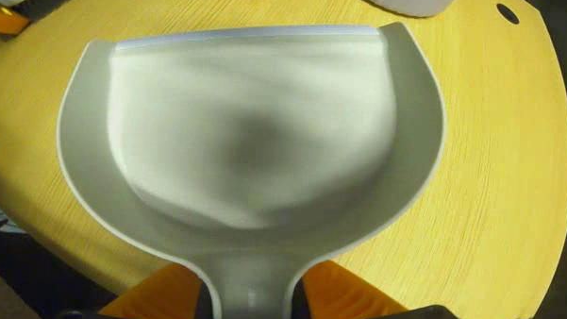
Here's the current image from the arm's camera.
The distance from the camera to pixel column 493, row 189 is 0.231 m.
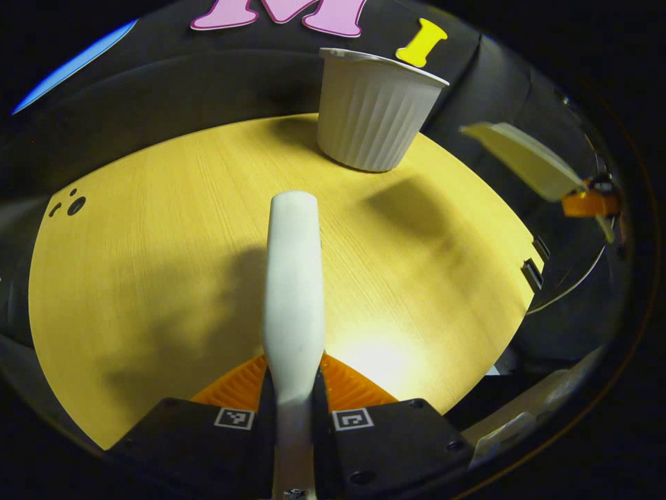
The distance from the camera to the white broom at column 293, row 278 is 0.124 m.
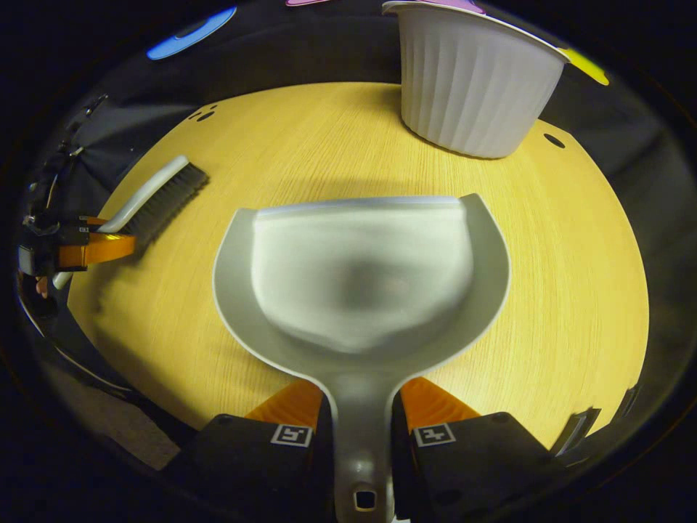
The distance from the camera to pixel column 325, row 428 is 0.073 m.
